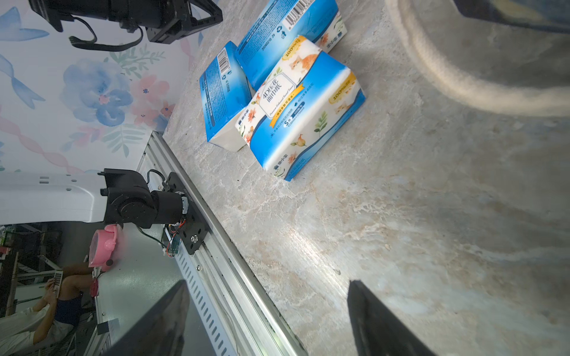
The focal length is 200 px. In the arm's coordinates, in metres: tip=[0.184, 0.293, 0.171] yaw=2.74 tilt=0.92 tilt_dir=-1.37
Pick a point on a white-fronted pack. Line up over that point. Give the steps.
White-fronted pack: pixel (302, 101)
Going straight down, the gripper lands at: (360, 259)
Gap right in the image: about -0.030 m
Gap up in the image: about 0.157 m
Image right, in the arm's axes = (cos(yaw), sin(yaw)) = (cos(2.74), sin(2.74)) = (-0.920, 0.391)
Image up, in the arm's axes = (-sin(yaw), cos(yaw)) = (-0.391, -0.920)
Move = gap right * image right + gap up * image up = -0.030 * (-0.920, 0.391) + 0.157 * (-0.391, -0.920) = (-0.034, -0.156) m
New position = tip + move = (0.184, 0.293) + (-0.034, -0.156) = (0.150, 0.137) m
Length of the move = sqrt((-0.034)^2 + (-0.156)^2) = 0.160 m
Lined up before the move (within 0.02 m)? 0.160 >= 0.02, so no
